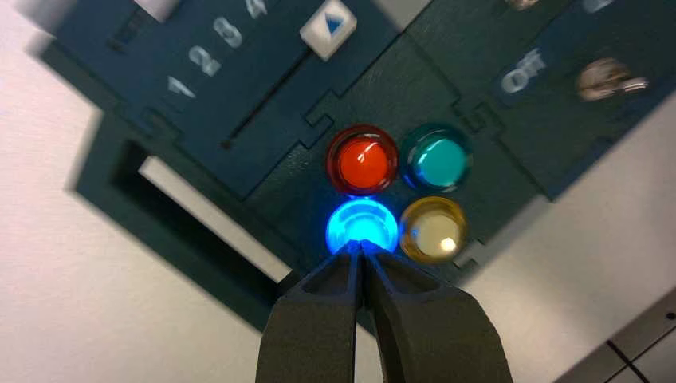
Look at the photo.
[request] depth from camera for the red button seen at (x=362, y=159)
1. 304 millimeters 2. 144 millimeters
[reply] 2.
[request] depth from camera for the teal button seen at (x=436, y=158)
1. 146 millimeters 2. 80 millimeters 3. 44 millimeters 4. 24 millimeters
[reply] 1.
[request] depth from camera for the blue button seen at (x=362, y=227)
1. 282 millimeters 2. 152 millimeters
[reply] 2.
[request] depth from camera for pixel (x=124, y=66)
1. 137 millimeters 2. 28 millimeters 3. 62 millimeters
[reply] 1.
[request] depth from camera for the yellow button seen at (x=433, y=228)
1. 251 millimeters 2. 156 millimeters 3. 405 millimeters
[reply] 2.
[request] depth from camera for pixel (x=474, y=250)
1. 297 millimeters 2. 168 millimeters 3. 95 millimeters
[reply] 2.
